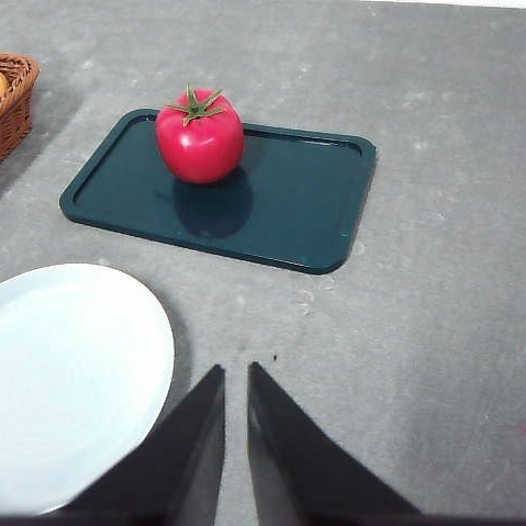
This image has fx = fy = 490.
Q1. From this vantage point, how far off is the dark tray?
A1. Looks like 42.5 cm.

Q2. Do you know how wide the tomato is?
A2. I'd put it at 7.3 cm.

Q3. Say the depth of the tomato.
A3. It's 41.2 cm away.

